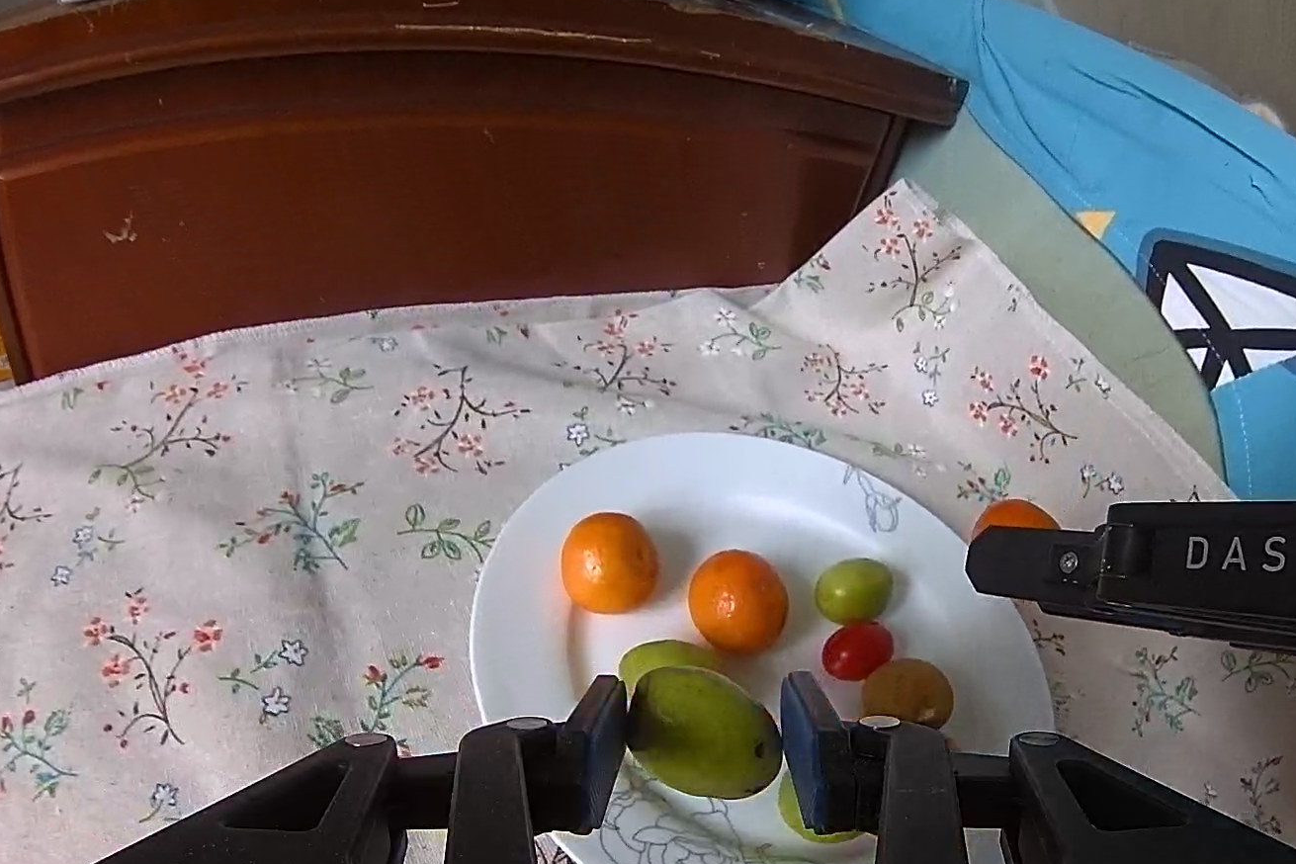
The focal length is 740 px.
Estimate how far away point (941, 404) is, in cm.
37.1
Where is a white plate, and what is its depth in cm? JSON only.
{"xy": [705, 493], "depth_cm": 28.7}
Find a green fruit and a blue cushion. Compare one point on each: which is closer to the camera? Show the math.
Green fruit: at (694, 730), depth ≈ 13.9 cm
Blue cushion: at (1227, 216), depth ≈ 23.2 cm
Depths: 13.9 < 23.2
Answer: green fruit
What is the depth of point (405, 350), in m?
0.293
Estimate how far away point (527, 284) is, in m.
0.334
